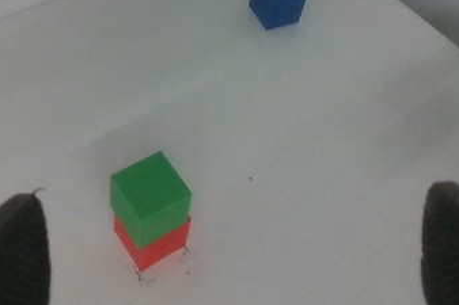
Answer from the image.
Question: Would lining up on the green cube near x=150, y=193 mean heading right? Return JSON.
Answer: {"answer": false}

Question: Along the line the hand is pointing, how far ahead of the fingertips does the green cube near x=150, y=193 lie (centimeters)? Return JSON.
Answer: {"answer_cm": 33.0}

